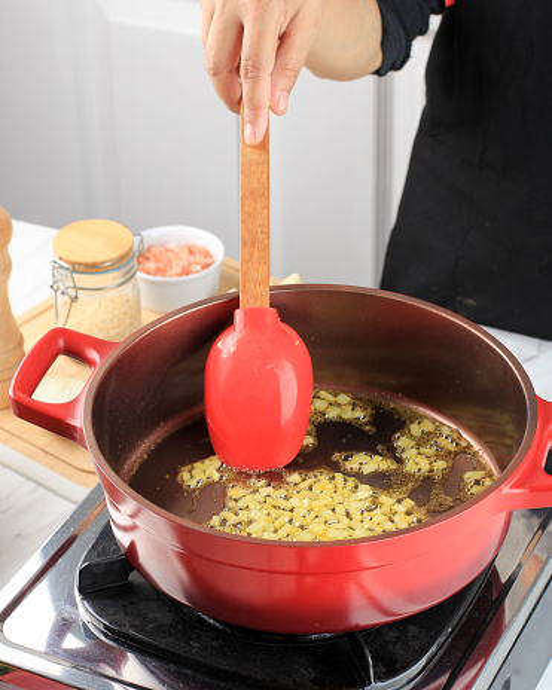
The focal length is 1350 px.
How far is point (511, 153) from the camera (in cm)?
116.9
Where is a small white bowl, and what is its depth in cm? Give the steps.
Pixel: (182, 284)
Edges: (158, 311), (203, 231)
Apparent span = sqrt((203 - 158)**2 + (311 - 231)**2) = 92 px
Actual span ~ 8.2 cm
Depth = focal length * actual span / apparent span = 1350 * 8.2 / 92 = 120.3 cm
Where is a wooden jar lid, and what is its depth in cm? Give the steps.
Pixel: (92, 243)
Edges: (54, 244), (133, 241)
Apparent span = sqrt((133 - 54)**2 + (244 - 241)**2) = 79 px
Actual span ~ 6.4 cm
Depth = focal length * actual span / apparent span = 1350 * 6.4 / 79 = 109.4 cm
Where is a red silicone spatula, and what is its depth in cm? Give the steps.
Pixel: (256, 350)
Edges: (241, 133), (259, 469)
Apparent span = sqrt((259 - 241)**2 + (469 - 133)**2) = 336 px
Actual span ~ 22.3 cm
Depth = focal length * actual span / apparent span = 1350 * 22.3 / 336 = 89.6 cm
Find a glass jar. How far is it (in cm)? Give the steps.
Pixel: (95, 280)
Edges: (87, 220), (106, 339)
Apparent span = sqrt((106 - 87)**2 + (339 - 220)**2) = 121 px
Actual span ~ 9.9 cm
Depth = focal length * actual span / apparent span = 1350 * 9.9 / 121 = 110.5 cm
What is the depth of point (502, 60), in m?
1.137
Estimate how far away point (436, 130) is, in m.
1.215
